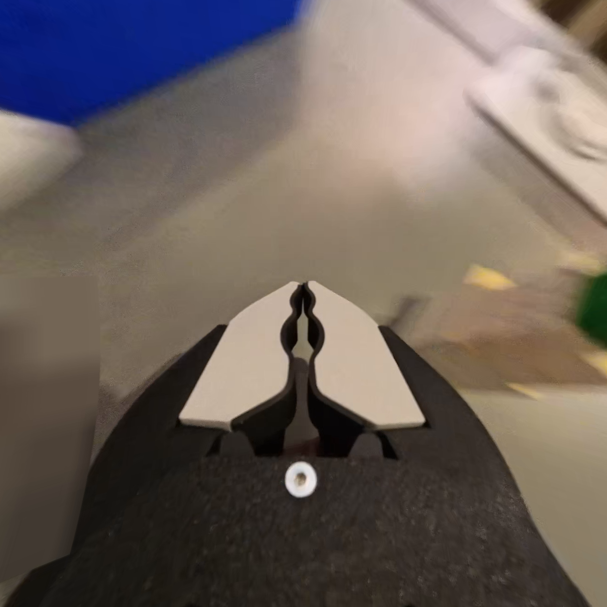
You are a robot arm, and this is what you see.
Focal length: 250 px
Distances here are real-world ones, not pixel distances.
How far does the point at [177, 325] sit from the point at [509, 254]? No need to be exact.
About 0.26 m.
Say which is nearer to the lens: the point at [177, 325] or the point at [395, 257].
the point at [177, 325]
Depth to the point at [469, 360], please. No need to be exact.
Close to 0.13 m.
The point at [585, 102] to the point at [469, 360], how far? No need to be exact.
The distance is about 0.39 m.
